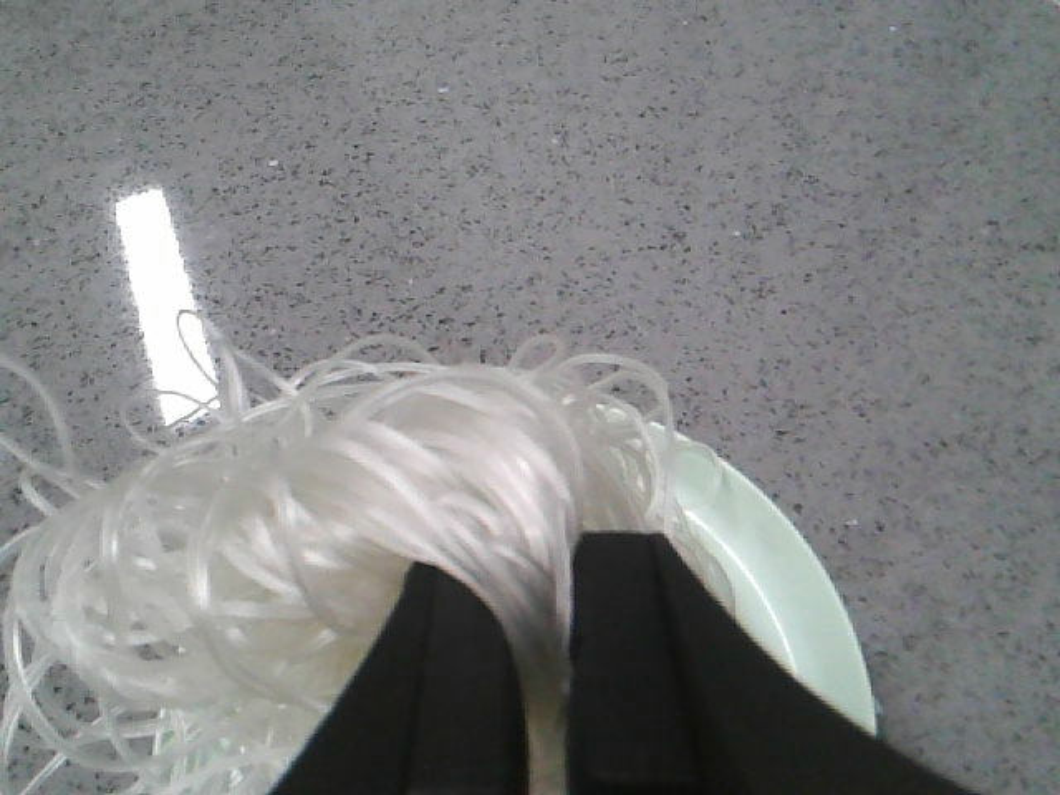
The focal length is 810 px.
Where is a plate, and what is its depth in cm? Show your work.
Position in the image: (789, 605)
Opposite edges: (735, 604), (819, 561)
Size in the image = √((819 - 735)² + (604 - 561)²) = 94 px
Actual size ≈ 2.8 cm
Distance = focal length · actual size / size in the image = 810 · 2.8 / 94 = 24.1 cm
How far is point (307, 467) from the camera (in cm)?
12.4
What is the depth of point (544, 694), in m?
0.106
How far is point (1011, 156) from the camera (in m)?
0.351
